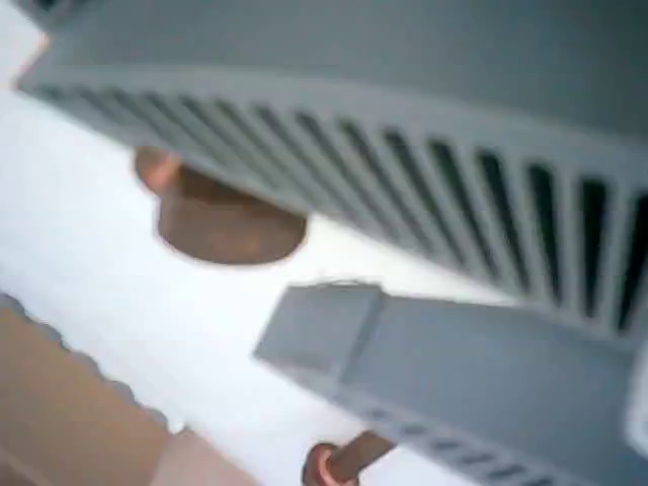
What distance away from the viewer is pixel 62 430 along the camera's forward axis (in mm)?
166

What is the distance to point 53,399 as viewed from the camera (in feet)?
0.56

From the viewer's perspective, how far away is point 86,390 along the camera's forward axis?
0.18 metres

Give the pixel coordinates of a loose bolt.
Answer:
(341,464)

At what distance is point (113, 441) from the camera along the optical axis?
0.17 meters
